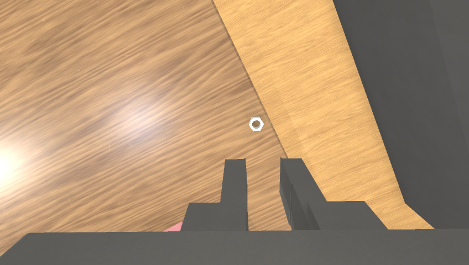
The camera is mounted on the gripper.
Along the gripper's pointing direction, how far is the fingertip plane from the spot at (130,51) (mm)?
117 mm

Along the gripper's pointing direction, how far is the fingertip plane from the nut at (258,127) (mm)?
116 mm

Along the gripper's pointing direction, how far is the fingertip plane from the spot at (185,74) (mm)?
119 mm

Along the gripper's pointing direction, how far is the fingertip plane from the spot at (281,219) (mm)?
122 mm

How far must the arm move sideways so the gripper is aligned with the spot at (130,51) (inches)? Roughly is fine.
left by 5 in

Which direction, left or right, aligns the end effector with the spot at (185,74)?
left

